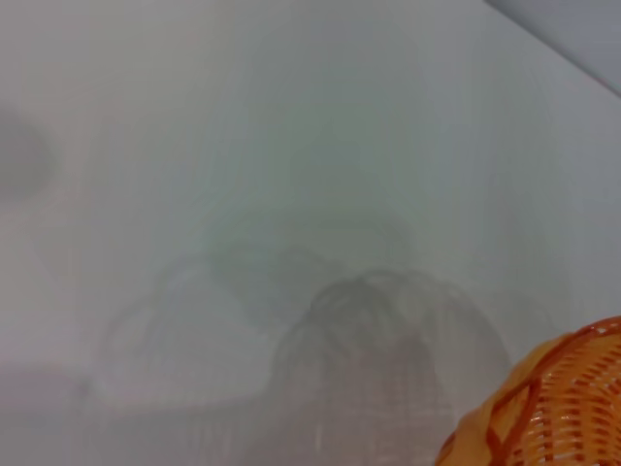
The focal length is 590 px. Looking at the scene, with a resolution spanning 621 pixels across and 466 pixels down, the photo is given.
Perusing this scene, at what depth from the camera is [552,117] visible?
17.68 inches

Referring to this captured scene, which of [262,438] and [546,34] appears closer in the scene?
[262,438]

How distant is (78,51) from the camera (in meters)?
0.221

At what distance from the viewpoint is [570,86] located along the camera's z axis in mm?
478

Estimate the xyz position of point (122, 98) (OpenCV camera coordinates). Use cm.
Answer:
(-7.0, -5.3, 22.9)

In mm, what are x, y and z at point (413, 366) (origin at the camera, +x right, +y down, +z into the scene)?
(56, 66, 300)

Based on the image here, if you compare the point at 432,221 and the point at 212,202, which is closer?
the point at 212,202

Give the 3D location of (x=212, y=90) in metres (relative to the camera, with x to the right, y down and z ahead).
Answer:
(-0.040, -0.063, 0.256)

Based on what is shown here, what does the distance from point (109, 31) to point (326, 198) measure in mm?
119

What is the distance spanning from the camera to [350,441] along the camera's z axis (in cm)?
26.5

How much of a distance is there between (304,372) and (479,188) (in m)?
0.180

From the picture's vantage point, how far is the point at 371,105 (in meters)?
0.321

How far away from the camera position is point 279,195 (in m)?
0.269

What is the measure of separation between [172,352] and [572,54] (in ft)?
1.400

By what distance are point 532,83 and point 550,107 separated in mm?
25

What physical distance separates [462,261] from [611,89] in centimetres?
29.9

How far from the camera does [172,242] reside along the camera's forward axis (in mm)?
230

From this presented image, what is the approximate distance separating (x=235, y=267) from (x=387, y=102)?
0.469ft

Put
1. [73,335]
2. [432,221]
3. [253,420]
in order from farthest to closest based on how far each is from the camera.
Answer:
1. [432,221]
2. [253,420]
3. [73,335]

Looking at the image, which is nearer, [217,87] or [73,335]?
[73,335]

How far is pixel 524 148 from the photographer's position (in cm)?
41.3

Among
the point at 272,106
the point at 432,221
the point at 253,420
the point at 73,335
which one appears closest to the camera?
the point at 73,335

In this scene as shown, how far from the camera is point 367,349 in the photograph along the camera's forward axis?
283 millimetres
